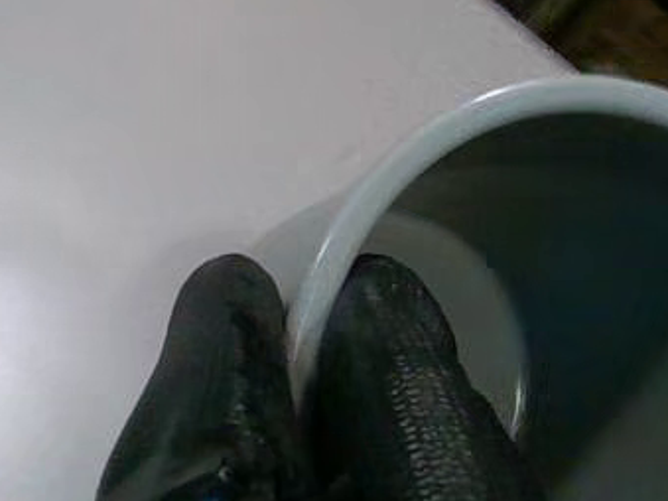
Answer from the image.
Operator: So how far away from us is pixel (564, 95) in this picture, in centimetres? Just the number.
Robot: 8.5
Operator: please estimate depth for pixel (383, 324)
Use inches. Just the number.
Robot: 2.9
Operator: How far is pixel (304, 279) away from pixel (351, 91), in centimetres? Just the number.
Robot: 31.9
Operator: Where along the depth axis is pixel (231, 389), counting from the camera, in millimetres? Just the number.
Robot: 65
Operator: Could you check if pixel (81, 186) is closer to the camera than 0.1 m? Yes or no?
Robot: no
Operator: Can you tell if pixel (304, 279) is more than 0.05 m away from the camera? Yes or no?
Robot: yes
